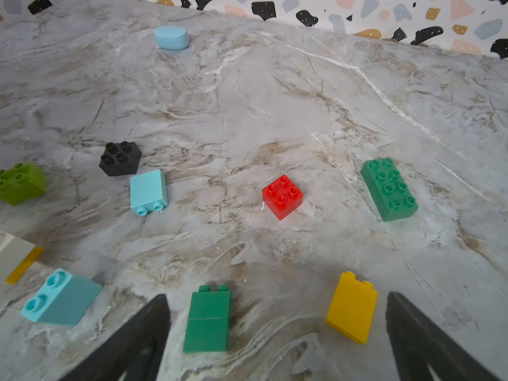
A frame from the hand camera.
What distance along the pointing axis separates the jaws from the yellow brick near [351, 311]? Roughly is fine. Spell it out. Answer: Six centimetres.
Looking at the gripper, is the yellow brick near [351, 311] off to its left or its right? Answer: Right.
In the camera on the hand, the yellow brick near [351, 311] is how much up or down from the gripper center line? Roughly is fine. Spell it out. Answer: Down by nine centimetres.
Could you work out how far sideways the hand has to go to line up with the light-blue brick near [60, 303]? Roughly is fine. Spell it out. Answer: Left by seventeen centimetres.
